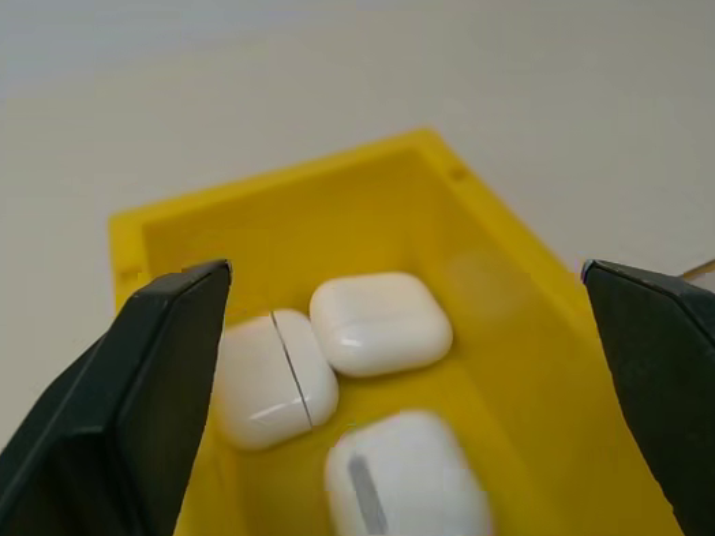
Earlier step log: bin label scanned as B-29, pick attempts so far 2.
Input: Tell me the distance from the camera to the spot at pixel 123,368. Measure in millimeters.
Output: 64 mm
Input: distance from camera to the white case at 407,486, in millimeters?
Output: 151 mm
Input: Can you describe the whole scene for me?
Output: A yellow open-topped bin sits on a pale, plain surface, with three glossy white rounded cases inside it. Two dark gripper fingers come in from the left and right edges. The view is a bit blurry, and part of another object shows at the far right edge.
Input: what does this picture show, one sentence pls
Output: A wrist-camera view of a gripper over a yellow bin holding three small white cases that look like earbud cases.
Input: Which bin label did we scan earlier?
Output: The scanned bin label was B-29.
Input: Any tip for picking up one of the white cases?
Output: Grip gently by the sides; it looks smooth.
